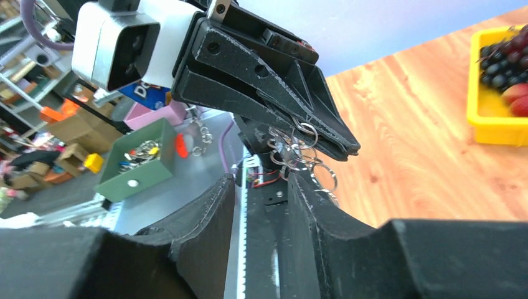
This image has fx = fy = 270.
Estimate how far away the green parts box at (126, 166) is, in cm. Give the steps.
Actual size ≈ 20.4 cm
Edge pixels: (101, 178), (173, 144)
Size in the image = √((173 − 101)² + (178 − 144)²) = 80 px
Distance = focal length × actual size ÷ size in the image = 270 × 20.4 ÷ 80 = 68.8 cm
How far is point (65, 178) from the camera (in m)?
2.713
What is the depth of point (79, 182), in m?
2.575
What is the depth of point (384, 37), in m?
0.675
